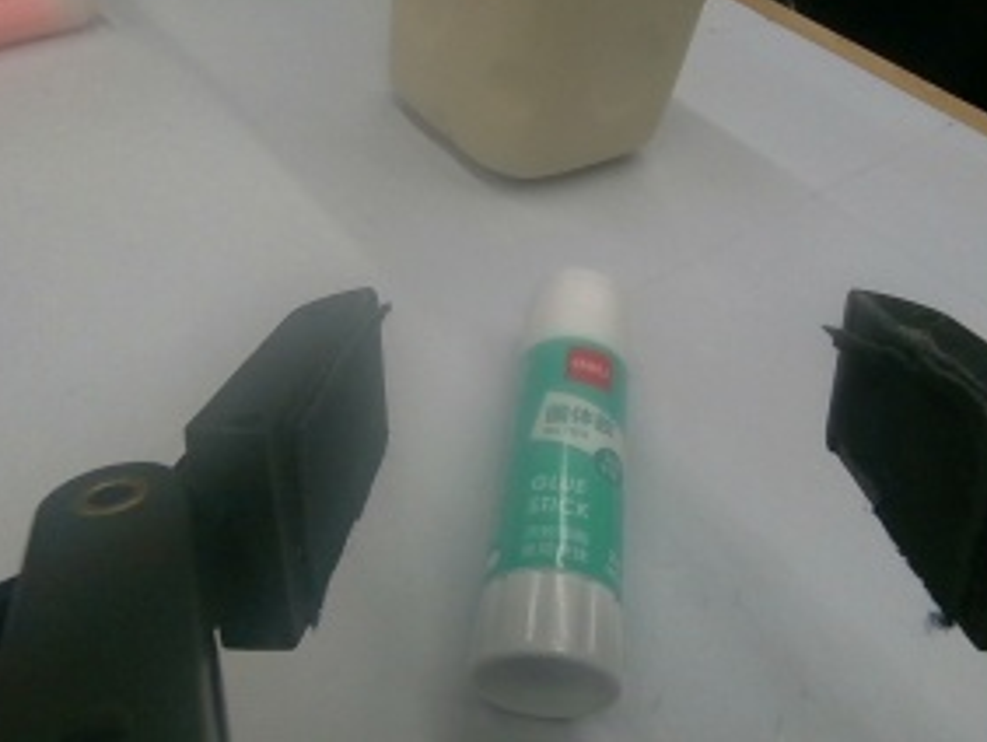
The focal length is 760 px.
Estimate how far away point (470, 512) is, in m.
0.159
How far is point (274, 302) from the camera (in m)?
0.190
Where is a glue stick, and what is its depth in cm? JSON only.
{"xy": [547, 642], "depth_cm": 11.9}
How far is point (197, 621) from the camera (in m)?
0.053
